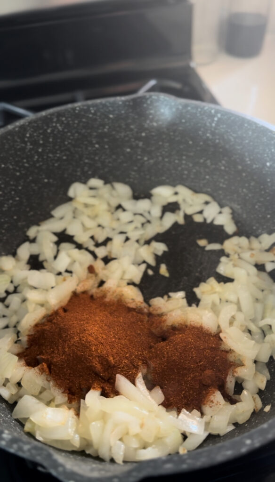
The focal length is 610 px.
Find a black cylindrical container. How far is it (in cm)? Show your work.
Pixel: (245, 34)
Edges: (237, 56), (253, 12)
Span in the image = sqrt((253 - 237)^2 + (56 - 12)^2) = 47 px
Actual span ≈ 8.0 cm
Depth = focal length * actual span / span in the image = 610 * 8.0 / 47 = 103.8 cm
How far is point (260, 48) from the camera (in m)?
1.074
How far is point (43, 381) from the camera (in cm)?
69.4
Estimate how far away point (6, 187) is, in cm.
83.4
